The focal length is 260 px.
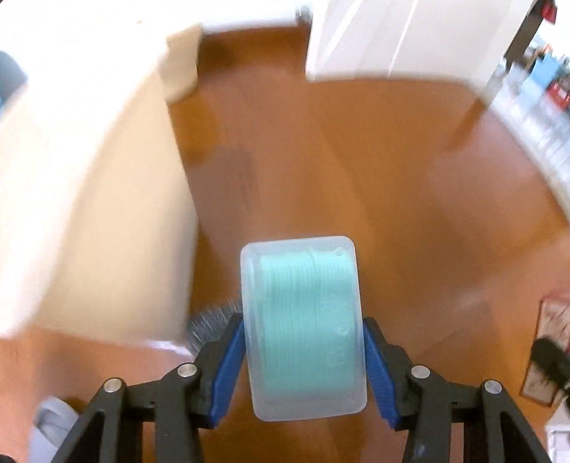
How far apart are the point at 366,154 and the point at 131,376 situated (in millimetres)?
512

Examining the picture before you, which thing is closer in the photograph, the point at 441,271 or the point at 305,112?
the point at 441,271

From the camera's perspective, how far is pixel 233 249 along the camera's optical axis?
341 millimetres

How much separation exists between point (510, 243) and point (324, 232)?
0.434 meters

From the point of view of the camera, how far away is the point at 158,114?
183 mm

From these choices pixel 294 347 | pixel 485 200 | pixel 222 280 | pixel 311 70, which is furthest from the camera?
pixel 311 70

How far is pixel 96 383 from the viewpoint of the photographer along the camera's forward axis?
23.2cm

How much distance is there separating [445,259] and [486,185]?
0.284 metres

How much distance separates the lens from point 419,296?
0.337 m

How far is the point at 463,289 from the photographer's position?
34.9 centimetres

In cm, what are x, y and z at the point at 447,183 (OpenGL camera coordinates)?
(32.7, 10.7, -45.3)

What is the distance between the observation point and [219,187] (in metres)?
0.385

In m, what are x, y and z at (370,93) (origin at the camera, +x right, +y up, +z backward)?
(0.207, 0.352, -0.565)

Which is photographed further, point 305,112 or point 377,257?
point 305,112

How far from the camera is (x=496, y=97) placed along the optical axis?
79.0 cm

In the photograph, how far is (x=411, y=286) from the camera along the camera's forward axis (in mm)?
343

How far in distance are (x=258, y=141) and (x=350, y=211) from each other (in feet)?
0.652

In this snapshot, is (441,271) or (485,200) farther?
(485,200)

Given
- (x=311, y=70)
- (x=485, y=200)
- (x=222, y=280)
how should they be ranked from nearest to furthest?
(x=222, y=280) → (x=485, y=200) → (x=311, y=70)

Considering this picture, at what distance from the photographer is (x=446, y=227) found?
15.76 inches

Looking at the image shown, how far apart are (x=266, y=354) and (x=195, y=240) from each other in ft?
0.842

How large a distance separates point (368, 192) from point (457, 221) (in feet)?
0.611

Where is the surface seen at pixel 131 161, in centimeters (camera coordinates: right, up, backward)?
(-10.7, 5.1, -15.5)
